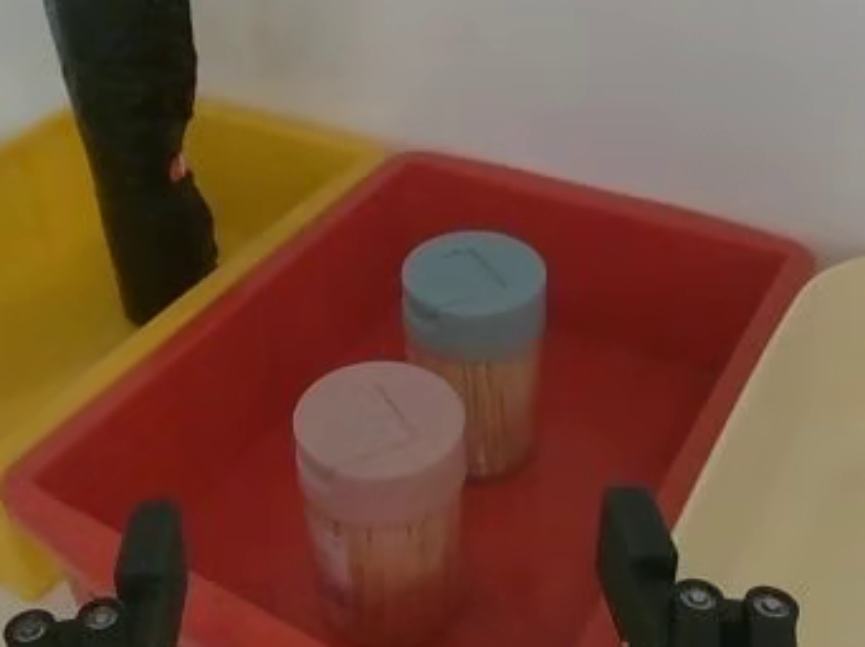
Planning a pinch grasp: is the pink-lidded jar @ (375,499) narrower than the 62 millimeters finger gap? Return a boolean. true
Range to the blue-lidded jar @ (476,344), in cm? 34.2 centimeters
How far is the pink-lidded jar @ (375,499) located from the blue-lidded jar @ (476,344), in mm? 81 millimeters
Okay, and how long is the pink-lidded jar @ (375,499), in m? 0.092 meters
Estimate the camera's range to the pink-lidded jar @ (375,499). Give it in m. 0.282 meters
